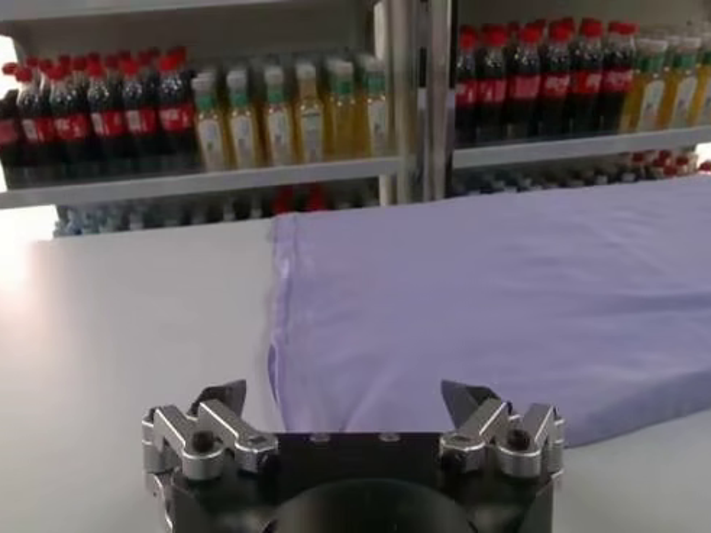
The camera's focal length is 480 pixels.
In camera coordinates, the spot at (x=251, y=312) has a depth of 36.2 centimeters.
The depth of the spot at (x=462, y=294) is 37.6 centimeters.
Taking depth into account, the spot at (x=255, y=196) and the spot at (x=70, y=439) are 104.8 centimeters apart.
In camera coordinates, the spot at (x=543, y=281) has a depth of 39.1 centimeters.
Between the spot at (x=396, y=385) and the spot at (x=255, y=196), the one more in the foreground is the spot at (x=396, y=385).
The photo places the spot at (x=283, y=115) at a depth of 99.8 centimeters.
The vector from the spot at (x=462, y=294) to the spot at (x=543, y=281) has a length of 6.9 centimeters.
